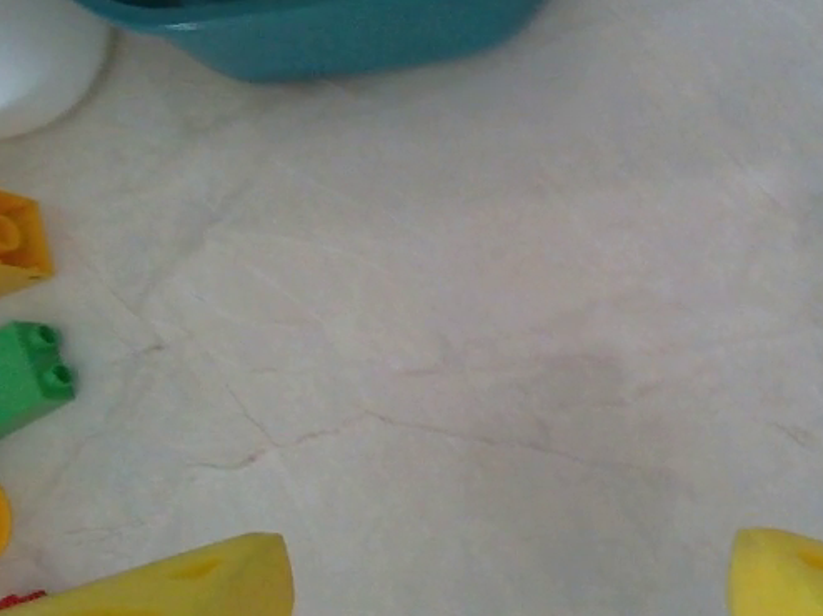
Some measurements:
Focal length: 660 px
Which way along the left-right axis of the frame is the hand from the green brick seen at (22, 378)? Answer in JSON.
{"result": "right"}

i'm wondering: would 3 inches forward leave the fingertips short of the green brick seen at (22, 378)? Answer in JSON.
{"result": true}

